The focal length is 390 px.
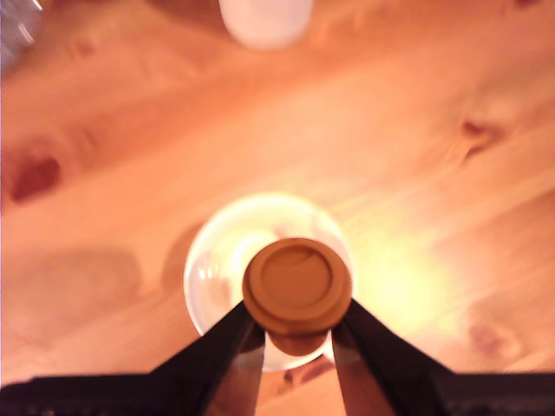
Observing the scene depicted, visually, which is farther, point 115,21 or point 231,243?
point 115,21

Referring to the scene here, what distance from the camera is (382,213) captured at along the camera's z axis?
26.8 cm

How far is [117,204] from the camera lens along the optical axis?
26.4 centimetres

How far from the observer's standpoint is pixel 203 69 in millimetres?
284

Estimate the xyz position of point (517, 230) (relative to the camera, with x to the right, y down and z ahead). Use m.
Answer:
(0.163, 0.015, 0.269)

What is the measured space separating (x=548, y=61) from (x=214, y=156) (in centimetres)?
25.7

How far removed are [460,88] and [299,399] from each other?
0.241 meters

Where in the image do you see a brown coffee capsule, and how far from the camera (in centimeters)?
(297, 286), 9.4 centimeters

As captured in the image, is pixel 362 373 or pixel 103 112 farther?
pixel 103 112

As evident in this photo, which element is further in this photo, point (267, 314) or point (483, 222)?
point (483, 222)

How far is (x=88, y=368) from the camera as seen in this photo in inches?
9.67

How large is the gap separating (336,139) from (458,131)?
0.087m

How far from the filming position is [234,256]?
25.0 centimetres

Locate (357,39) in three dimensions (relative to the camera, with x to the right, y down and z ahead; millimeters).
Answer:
(60, -125, 292)

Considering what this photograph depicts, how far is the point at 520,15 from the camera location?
301mm

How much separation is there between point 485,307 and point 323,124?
0.163 metres

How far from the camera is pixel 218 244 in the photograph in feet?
0.702

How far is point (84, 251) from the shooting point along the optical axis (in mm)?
258
